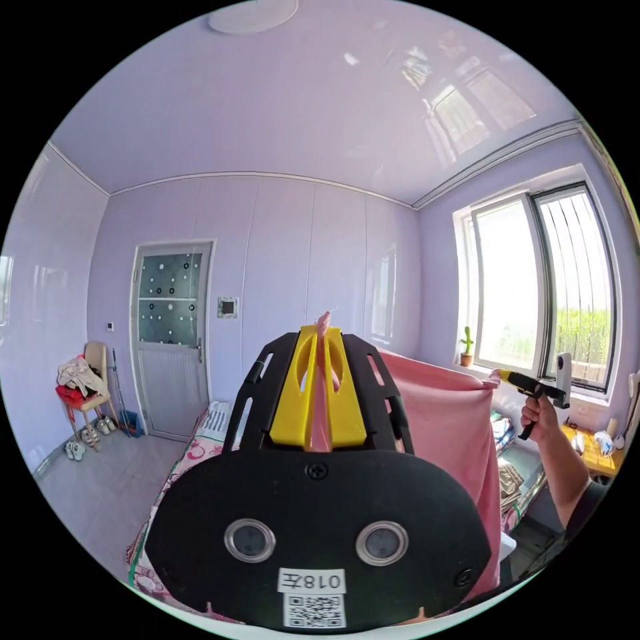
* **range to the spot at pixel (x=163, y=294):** 4 ft
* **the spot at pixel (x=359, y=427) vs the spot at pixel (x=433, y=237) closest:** the spot at pixel (x=359, y=427)
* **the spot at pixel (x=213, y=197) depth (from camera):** 5 ft
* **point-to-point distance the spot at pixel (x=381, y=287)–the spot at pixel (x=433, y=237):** 3 ft
